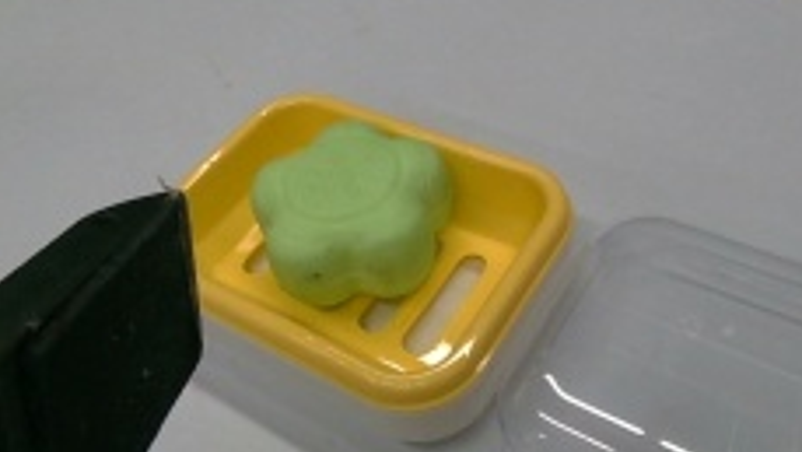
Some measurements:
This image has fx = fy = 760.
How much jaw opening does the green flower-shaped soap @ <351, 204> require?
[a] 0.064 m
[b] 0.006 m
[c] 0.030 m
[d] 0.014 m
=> [a]
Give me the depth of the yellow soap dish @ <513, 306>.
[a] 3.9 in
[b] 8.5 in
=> [b]
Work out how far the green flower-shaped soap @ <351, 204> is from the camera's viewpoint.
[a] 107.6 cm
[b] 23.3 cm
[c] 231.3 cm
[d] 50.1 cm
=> [b]
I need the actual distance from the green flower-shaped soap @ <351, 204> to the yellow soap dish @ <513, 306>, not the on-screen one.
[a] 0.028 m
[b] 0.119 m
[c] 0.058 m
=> [c]
